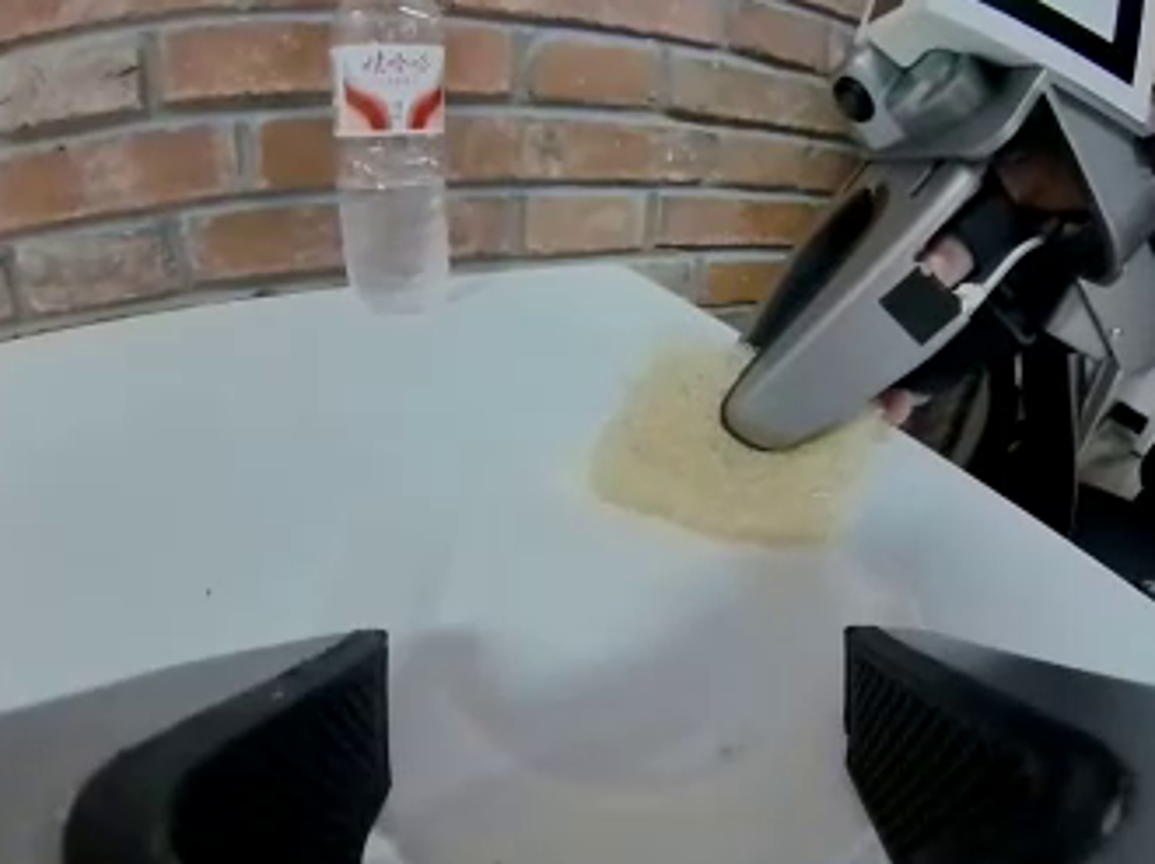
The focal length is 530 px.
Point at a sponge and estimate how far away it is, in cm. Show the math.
Pixel: (670, 456)
Edge pixels: (621, 407), (857, 485)
Span in the image = √((857 − 621)² + (485 − 407)²) = 249 px
Real span ≈ 8.5 cm
Depth = focal length × real span ÷ span in the image = 530 × 8.5 ÷ 249 = 18.1 cm
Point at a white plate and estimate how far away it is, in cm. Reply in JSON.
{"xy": [614, 694], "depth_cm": 11.4}
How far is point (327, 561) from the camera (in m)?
0.14
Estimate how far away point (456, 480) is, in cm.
18.0
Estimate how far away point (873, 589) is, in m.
0.15
